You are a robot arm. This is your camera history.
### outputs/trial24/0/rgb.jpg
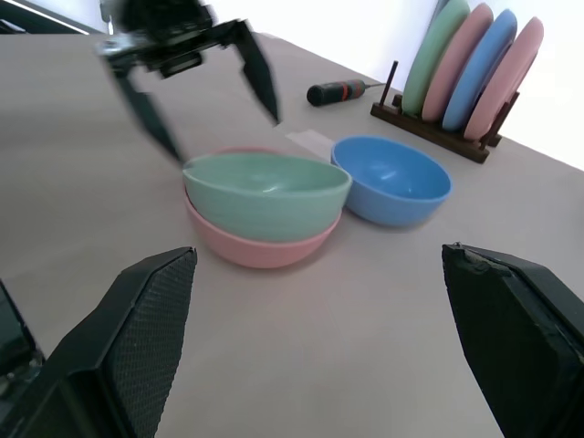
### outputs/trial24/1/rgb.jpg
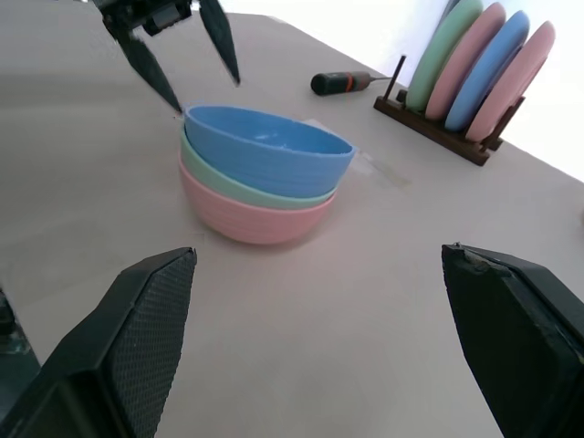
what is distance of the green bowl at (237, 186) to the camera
24.4 cm

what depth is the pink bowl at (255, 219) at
25.9 cm

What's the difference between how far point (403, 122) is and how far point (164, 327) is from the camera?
54.8 cm

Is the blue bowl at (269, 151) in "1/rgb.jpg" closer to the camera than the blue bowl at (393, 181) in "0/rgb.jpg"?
yes

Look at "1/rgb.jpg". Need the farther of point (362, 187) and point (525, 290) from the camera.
point (362, 187)

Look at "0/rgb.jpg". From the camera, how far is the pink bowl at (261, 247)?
26.5 cm

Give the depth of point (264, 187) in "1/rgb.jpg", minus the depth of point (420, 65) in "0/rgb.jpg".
-32.8 cm

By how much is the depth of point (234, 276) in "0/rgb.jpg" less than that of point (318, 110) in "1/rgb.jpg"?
28.4 cm

